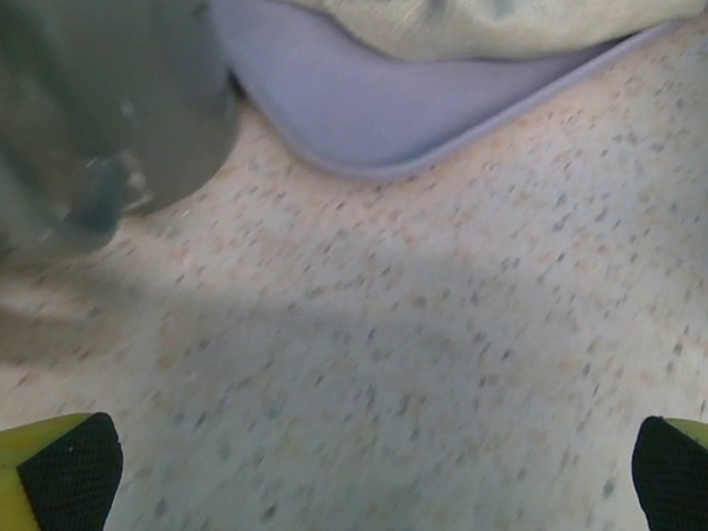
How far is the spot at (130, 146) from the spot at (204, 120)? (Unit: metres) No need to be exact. 0.03 metres
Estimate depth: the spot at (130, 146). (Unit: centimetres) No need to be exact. 15 centimetres
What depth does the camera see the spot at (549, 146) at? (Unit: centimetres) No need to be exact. 19 centimetres
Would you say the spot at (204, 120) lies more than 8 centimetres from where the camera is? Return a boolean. true
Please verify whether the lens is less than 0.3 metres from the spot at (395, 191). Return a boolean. true
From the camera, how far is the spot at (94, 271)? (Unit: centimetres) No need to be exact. 17 centimetres
